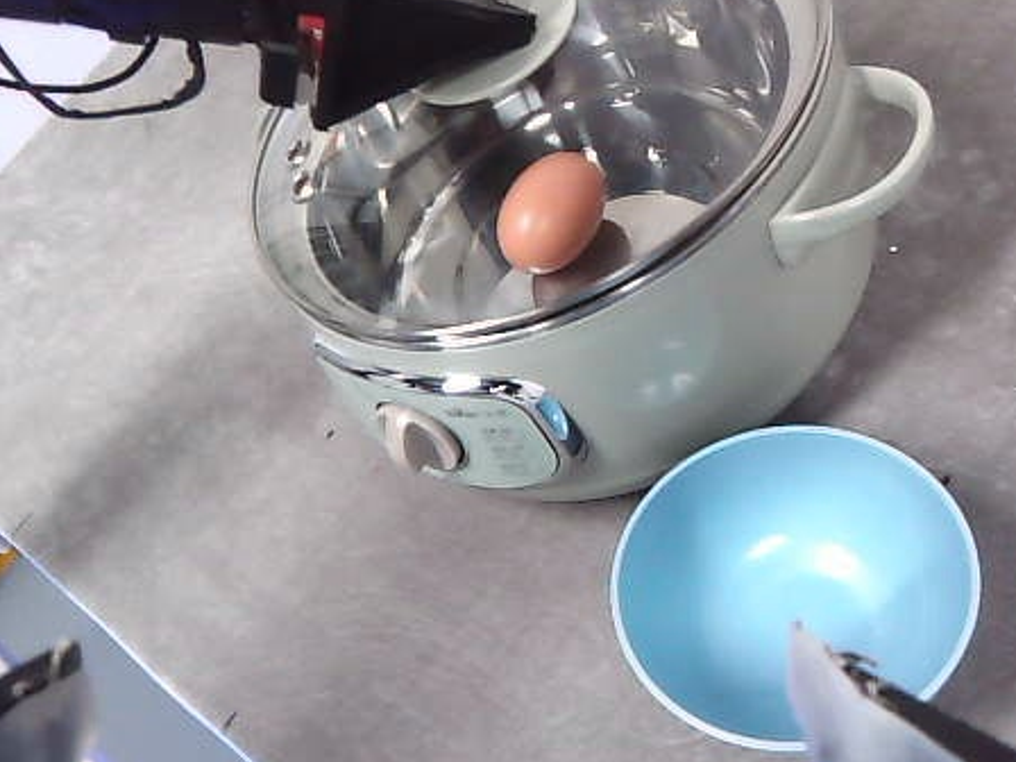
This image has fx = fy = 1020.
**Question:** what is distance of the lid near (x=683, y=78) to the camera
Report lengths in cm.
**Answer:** That's 45.8 centimeters.

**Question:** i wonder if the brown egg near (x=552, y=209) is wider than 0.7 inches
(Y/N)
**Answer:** Y

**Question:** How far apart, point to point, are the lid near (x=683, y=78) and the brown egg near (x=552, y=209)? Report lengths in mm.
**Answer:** Estimated: 89 millimeters.

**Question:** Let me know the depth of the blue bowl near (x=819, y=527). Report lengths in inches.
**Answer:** About 15.3 inches from the camera.

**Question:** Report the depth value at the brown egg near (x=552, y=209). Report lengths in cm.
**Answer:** The brown egg near (x=552, y=209) sits about 44.0 centimeters away.

